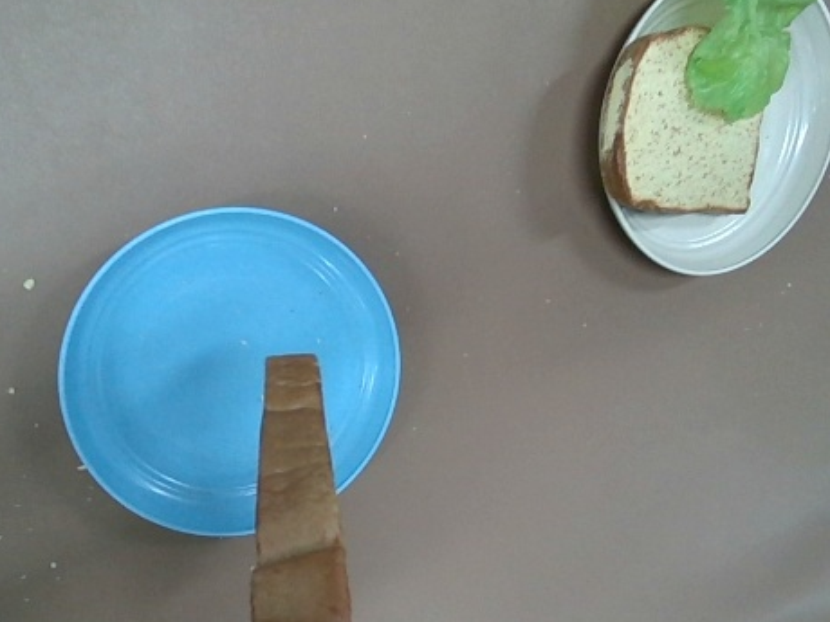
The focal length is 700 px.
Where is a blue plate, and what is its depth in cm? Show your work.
Location: (219, 291)
Opposite edges: (73, 440), (383, 294)
Apparent span = √((383 - 73)² + (440 - 294)²) = 343 px
Actual span ≈ 19.8 cm
Depth = focal length · actual span / apparent span = 700 · 19.8 / 343 = 40.4 cm
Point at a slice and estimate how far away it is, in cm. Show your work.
Location: (675, 155)
Opposite edges: (681, 27), (681, 211)
Apparent span = 211 - 27 = 184 px
Actual span ≈ 11.1 cm
Depth = focal length · actual span / apparent span = 700 · 11.1 / 184 = 42.2 cm
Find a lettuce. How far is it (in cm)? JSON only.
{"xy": [735, 71], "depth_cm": 43.4}
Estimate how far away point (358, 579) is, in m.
0.509
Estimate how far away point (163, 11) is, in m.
0.362
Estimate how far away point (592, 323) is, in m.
0.509
